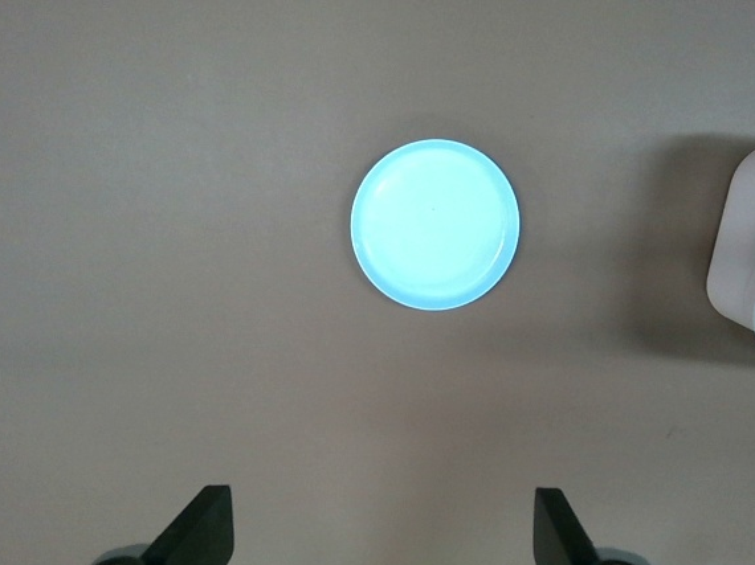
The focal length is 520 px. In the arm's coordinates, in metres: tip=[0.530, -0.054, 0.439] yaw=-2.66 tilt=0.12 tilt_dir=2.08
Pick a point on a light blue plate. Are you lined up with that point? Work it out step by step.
Light blue plate: at (435, 212)
Where the gripper would land: (404, 300)
Gap right in the image ≈ 0.036 m
Gap up in the image ≈ 0.097 m
Image right, in the arm's axes = (cos(yaw), sin(yaw)) = (cos(-2.66), sin(-2.66)) = (-0.886, -0.463)
Image up, in the arm's axes = (-sin(yaw), cos(yaw)) = (0.463, -0.886)
Move = gap right · image right + gap up · image up = 0.036 · (-0.886, -0.463) + 0.097 · (0.463, -0.886) = (0.013, -0.103) m
New position = tip + move = (0.530, -0.054) + (0.013, -0.103) = (0.543, -0.157) m
Distance to move = √(0.013² + (-0.103)²) = 0.104 m
Lined up (within 0.02 m)? 0.104 ≥ 0.02, so no
